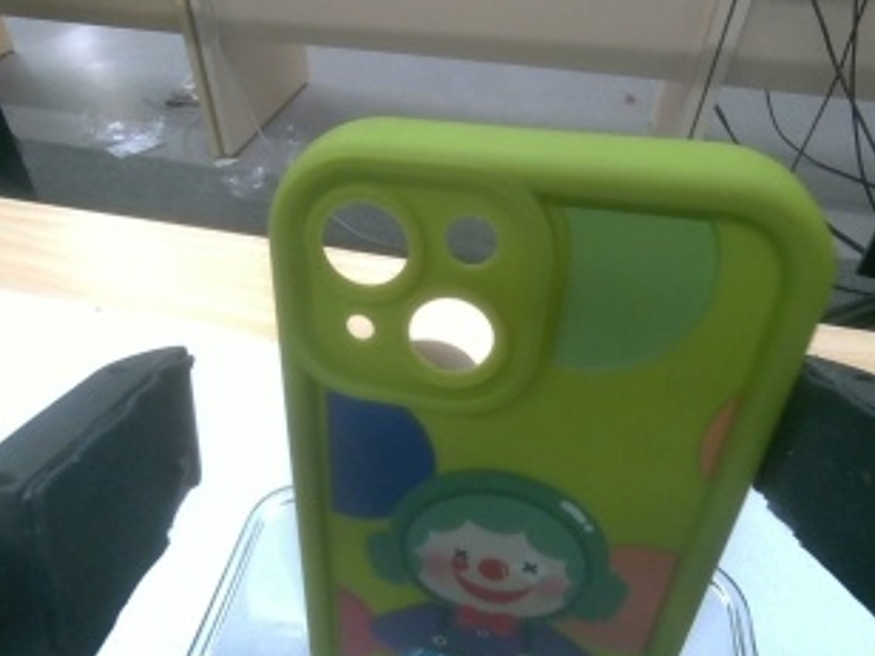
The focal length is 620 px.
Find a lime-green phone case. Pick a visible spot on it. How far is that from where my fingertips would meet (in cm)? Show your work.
Where the fingertips would meet: at (466, 366), depth ≈ 11.2 cm
Lime-green phone case: at (555, 416), depth ≈ 9.8 cm
Forward = object depth - fingertip depth = 9.8 - 11.2 = -1.4 cm
Right of the fingertips ≈ 1.3 cm
Down from the fingertips ≈ 0.7 cm
Distance = √(forward² + right² + down²) = √((-1.4)² + 1.3² + 0.7²) = 2.0 cm
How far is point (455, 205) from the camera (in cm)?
8.3
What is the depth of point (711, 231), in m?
0.081
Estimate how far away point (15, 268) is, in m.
0.338
